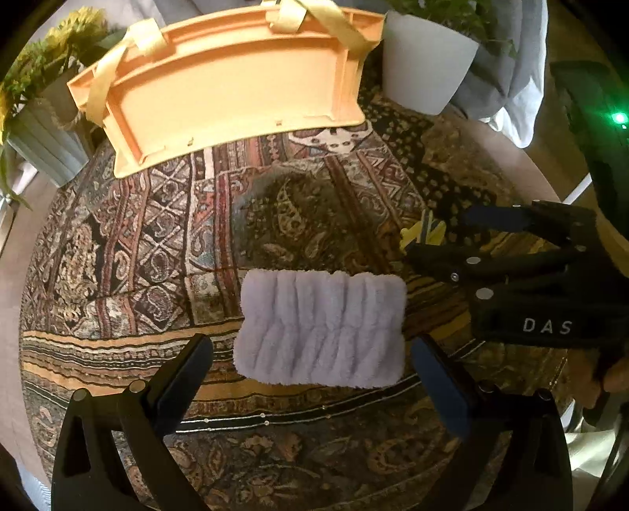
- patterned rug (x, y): [157, 252]
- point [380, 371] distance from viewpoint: 0.100 meters.
